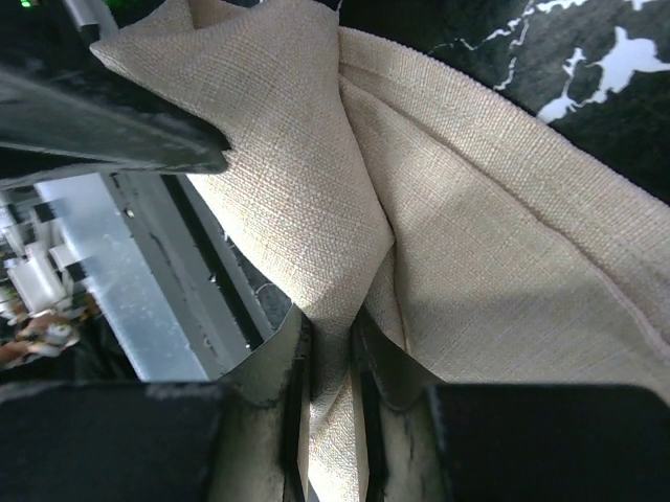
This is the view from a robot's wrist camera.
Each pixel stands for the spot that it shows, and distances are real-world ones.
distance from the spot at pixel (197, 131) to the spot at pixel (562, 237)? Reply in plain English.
~8.3 cm
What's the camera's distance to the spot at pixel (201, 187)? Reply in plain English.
11.1 cm.
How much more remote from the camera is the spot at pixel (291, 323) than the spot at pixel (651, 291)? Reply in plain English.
2.9 cm more distance.
